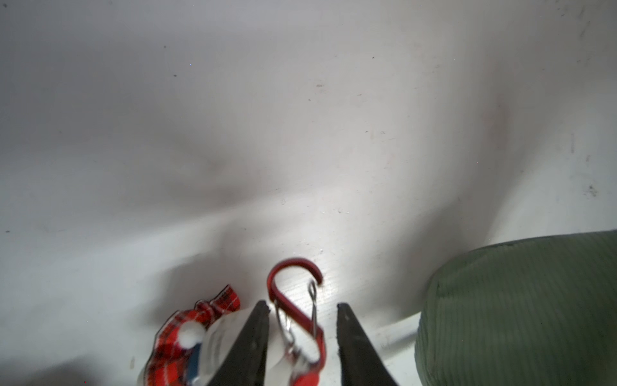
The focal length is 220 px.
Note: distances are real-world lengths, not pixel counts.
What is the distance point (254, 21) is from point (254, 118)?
5.9 cm

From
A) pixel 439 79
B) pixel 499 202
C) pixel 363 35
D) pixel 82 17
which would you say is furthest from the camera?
pixel 499 202

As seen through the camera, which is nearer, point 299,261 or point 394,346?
point 299,261

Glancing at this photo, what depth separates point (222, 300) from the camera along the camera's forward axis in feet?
0.489

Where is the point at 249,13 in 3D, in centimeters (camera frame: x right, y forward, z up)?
(-3.6, 14.3, 10.8)

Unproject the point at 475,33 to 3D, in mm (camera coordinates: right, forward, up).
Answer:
(152, 192, 128)

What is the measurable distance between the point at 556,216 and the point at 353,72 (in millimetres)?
276

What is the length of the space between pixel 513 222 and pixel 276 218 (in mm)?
244

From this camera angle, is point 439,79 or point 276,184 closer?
point 276,184

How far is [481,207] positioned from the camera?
0.685 feet

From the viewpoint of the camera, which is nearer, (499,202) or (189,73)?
(189,73)

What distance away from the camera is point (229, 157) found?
0.146 m

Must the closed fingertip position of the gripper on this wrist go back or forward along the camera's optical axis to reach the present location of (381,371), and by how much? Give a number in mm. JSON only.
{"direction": "back", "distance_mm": 34}

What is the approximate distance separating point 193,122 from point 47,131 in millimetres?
75

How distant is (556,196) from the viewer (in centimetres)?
23.7

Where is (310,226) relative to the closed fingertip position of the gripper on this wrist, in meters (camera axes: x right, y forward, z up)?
(0.005, 0.070, 0.024)

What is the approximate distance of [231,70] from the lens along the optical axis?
142 mm

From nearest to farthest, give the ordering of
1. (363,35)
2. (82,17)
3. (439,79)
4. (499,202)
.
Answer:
(82,17), (363,35), (439,79), (499,202)

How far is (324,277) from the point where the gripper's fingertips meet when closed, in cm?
8.0

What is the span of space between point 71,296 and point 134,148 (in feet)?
0.296

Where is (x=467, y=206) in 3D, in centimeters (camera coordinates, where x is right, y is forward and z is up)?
(15.3, 20.4, -1.6)

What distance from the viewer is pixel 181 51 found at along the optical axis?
0.134 meters

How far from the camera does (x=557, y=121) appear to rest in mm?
229

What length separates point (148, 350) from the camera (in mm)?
143

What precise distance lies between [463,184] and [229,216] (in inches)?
8.10

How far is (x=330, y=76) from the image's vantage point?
159 millimetres

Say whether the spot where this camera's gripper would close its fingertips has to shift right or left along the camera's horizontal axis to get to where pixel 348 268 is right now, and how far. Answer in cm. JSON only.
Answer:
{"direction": "right", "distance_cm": 3.5}
